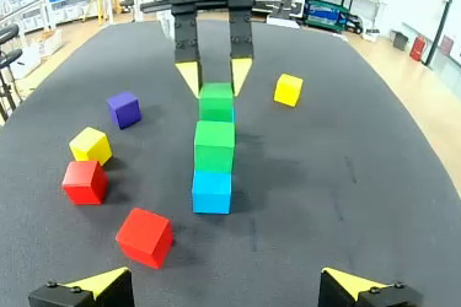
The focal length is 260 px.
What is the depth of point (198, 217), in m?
0.216
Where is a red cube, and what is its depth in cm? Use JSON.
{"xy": [84, 183], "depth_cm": 19.1}
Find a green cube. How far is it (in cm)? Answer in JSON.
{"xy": [215, 138], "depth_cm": 19.2}
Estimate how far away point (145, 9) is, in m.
0.198
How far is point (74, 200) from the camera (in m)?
0.206
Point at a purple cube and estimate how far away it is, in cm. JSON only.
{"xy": [124, 107], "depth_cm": 26.8}
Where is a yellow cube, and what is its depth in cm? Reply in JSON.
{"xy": [89, 146], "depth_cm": 21.8}
